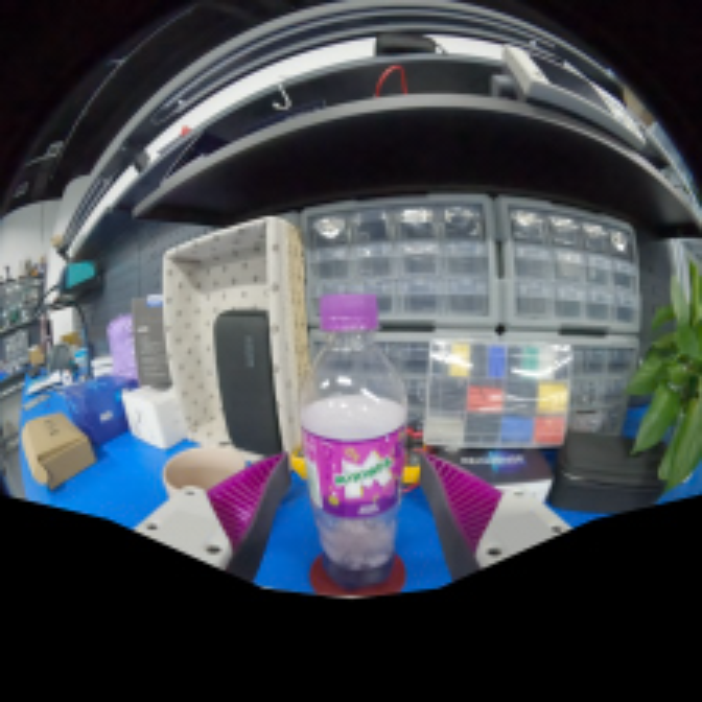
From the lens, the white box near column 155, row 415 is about 37.5 centimetres away.
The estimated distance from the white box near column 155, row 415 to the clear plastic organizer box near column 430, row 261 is 50.3 centimetres.
